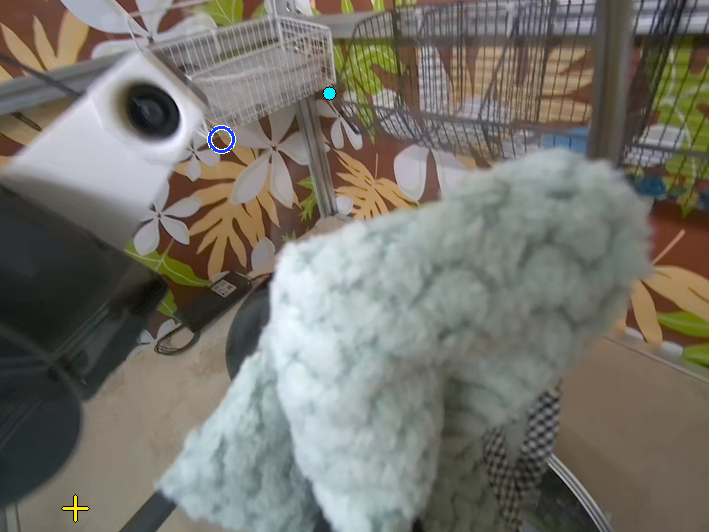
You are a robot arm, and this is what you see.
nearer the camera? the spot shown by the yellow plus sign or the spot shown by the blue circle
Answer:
the spot shown by the yellow plus sign
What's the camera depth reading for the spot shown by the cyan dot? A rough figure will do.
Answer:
around 712 millimetres
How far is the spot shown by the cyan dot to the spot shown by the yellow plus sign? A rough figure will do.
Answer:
around 763 millimetres
